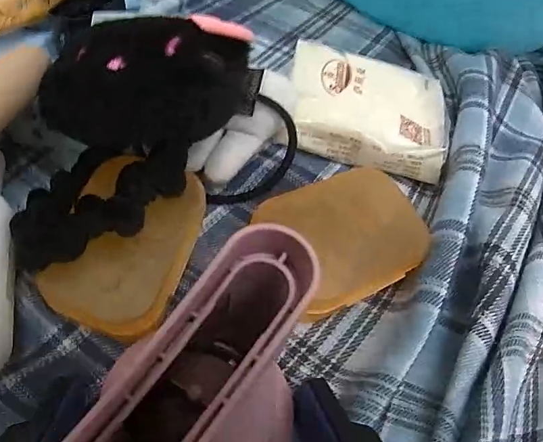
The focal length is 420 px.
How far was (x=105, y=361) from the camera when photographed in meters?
0.105

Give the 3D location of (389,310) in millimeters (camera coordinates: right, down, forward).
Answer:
(37, 26, 122)

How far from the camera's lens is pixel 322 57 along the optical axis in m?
0.173

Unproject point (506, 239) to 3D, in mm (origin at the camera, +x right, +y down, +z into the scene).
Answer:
(85, 3, 133)

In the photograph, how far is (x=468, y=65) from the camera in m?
0.200

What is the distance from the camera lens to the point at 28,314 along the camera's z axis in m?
0.109

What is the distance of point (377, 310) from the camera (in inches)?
4.84

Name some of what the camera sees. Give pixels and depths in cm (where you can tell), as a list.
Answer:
- black plush (147, 90): 11.0 cm
- pink squashed cup (188, 401)
- white pouch (363, 116): 15.8 cm

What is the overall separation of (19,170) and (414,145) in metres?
0.152

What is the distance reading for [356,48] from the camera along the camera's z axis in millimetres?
216

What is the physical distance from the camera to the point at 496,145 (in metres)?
0.162

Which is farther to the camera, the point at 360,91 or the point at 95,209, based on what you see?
the point at 360,91

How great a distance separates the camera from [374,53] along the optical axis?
0.216 metres

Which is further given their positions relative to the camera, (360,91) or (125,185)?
(360,91)

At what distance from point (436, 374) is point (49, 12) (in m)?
0.223

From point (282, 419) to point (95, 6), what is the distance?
189 mm

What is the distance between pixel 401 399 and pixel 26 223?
118 millimetres
